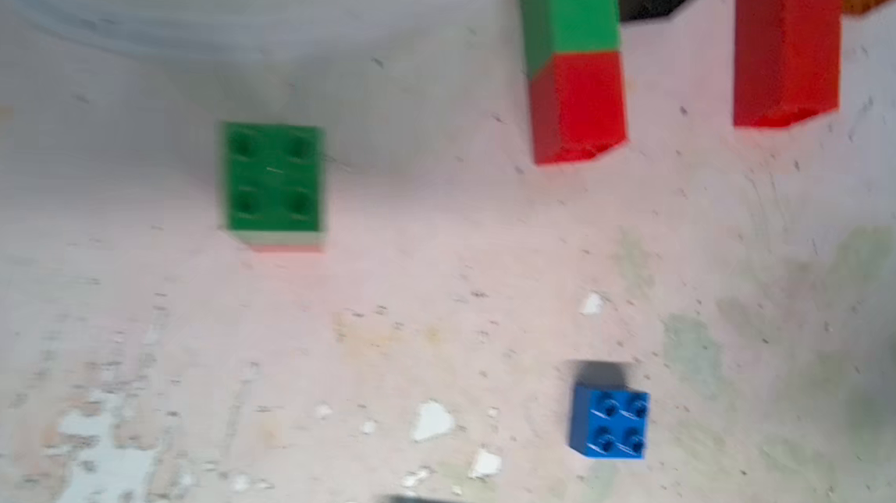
Q1. If you ran np.flipud on the photo, which side would the small blue brick near (607, 424) appear on, left or right?
A1. right

Q2. If you stood opposite the camera facing the lens, which side is the small blue brick near (607, 424) on, left or right?
A2. left

